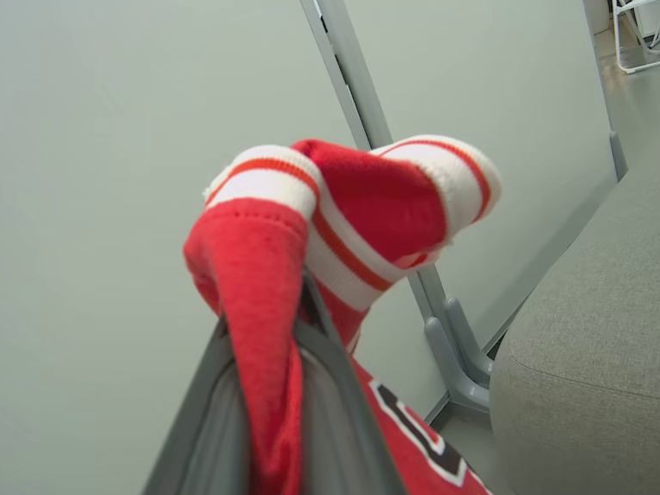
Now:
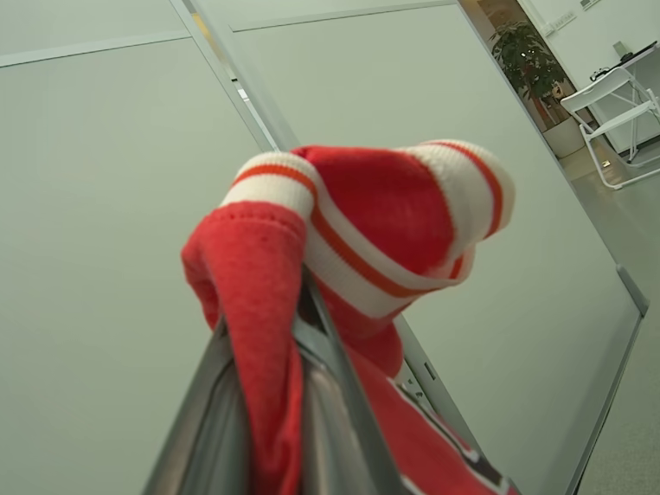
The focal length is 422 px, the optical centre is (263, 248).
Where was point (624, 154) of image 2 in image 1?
[648, 39]
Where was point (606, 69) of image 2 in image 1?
out of view
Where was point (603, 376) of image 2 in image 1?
[567, 234]
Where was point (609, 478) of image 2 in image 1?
[561, 289]
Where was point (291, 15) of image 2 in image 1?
out of view
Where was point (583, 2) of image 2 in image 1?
out of view
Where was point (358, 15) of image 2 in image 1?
out of view
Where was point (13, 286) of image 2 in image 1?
out of view
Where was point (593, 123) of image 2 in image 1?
out of view
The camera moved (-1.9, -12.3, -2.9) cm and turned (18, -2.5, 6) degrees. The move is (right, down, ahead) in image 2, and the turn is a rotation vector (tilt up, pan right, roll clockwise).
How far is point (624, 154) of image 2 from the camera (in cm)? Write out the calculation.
In image 1: (648, 39)
Lens distortion: too large to triangulate
Depth ≈ 341.6 cm
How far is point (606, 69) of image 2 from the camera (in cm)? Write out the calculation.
In image 1: out of view, so can't triangulate
Depth ≈ 335.6 cm
